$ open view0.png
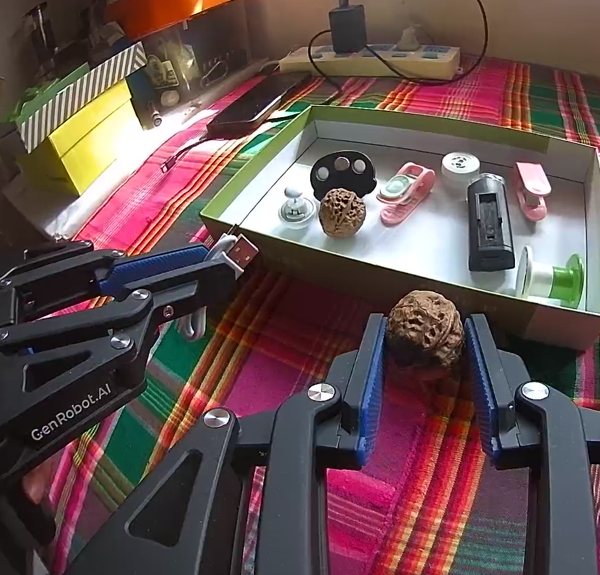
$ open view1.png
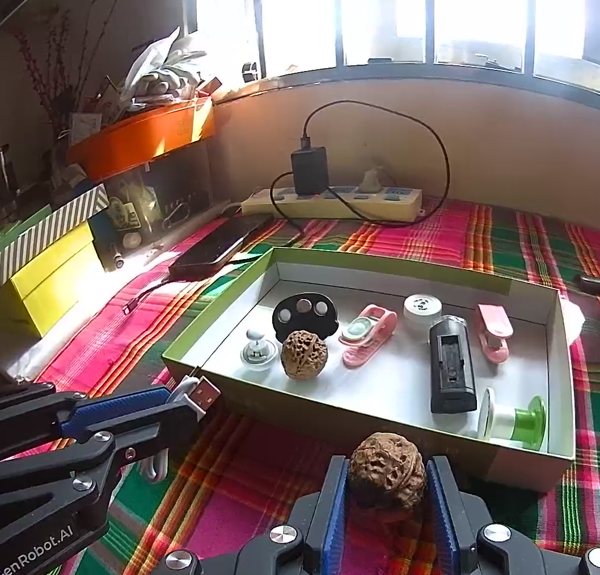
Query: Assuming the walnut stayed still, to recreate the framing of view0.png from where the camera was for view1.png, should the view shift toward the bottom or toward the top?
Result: Toward the bottom
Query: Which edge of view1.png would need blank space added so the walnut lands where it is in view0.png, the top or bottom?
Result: Bottom
